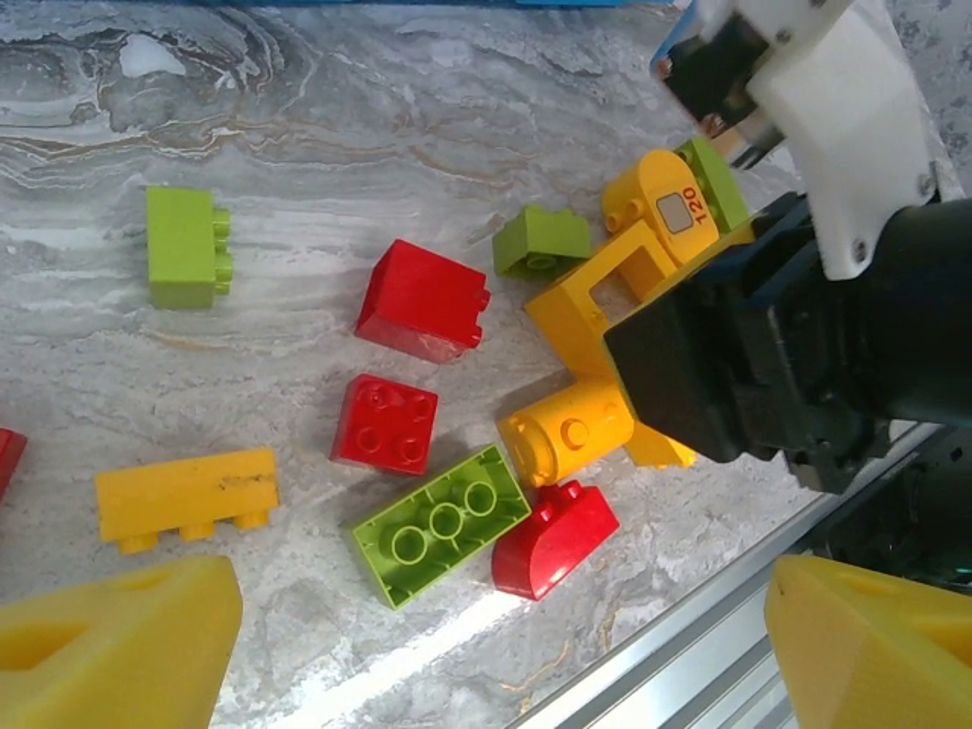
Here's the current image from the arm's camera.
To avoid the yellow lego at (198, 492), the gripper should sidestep right.
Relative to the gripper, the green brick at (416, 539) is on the left.
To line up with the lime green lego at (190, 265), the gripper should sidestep left.
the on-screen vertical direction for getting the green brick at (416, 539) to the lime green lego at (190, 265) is up
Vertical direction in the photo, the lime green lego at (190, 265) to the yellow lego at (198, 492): down.
